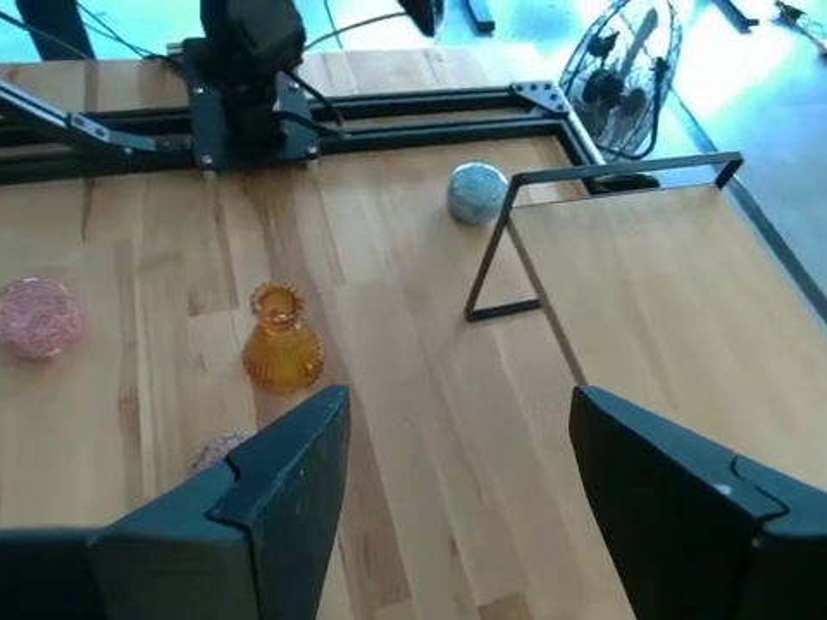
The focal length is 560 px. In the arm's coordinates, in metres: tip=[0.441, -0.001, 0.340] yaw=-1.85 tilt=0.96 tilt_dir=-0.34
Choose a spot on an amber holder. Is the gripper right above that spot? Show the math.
Amber holder: pixel (279, 338)
Going straight down, the gripper lands at: (383, 612)
Error right in the image ≈ -0.092 m
Error up in the image ≈ 0.184 m
Image right, in the arm's axes = (cos(yaw), sin(yaw)) = (cos(-1.85), sin(-1.85)) = (-0.276, -0.961)
Image up, in the arm's axes = (-sin(yaw), cos(yaw)) = (0.961, -0.276)
Move = error right × image right + error up × image up = -0.092 × (-0.276, -0.961) + 0.184 × (0.961, -0.276) = (0.202, 0.038) m
Target = tip + move = (0.441, -0.001) + (0.202, 0.038) = (0.643, 0.037) m
Length of the move = √(0.202² + 0.038²) = 0.206 m
Lined up (within 0.02 m)? 0.206 ≥ 0.02, so no
